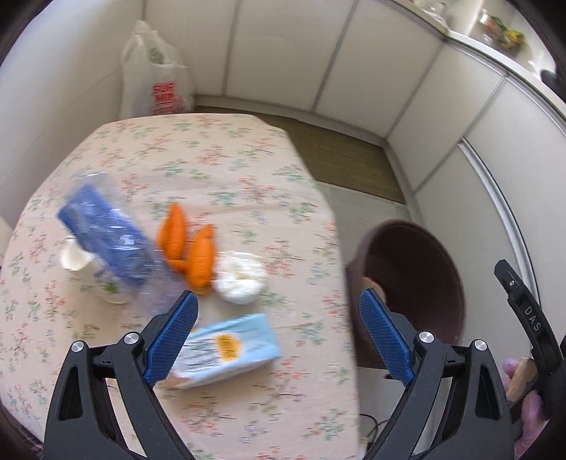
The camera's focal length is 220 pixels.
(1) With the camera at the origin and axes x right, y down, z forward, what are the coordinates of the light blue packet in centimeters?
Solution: (-4.9, 11.2, 18.3)
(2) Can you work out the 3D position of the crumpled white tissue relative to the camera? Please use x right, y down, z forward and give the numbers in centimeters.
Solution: (-4.0, 4.6, 22.9)
